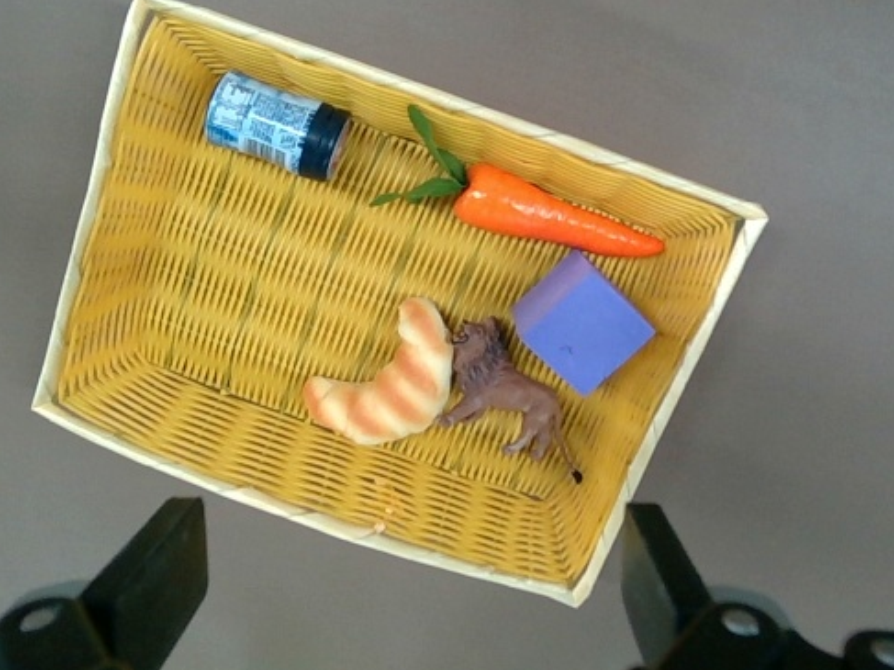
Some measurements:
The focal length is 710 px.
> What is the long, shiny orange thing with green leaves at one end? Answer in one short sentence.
It is a carrot, probably a toy one.
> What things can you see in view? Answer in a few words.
Basket, bottle, carrot, croissant, lion figure, purple block, gripper fingers
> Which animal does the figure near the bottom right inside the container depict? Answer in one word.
Lion
> gap between jaw tips and the yellow basket at x=81, y=276 (centimetres)?
36.3 cm
